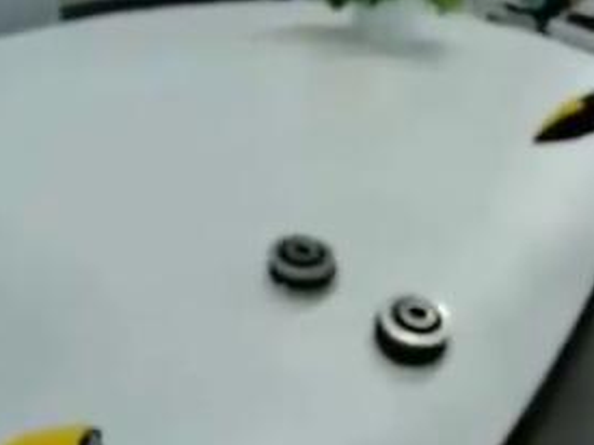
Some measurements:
<question>If the two vertical halves of the frame changed places, would the small metal wheel at column 413, row 325 be found to the right of the centre line?</question>
<answer>no</answer>
<question>For the small metal wheel at column 413, row 325 to be deleted by the crop, which half of the frame should be trimmed off, right or left?</question>
<answer>right</answer>
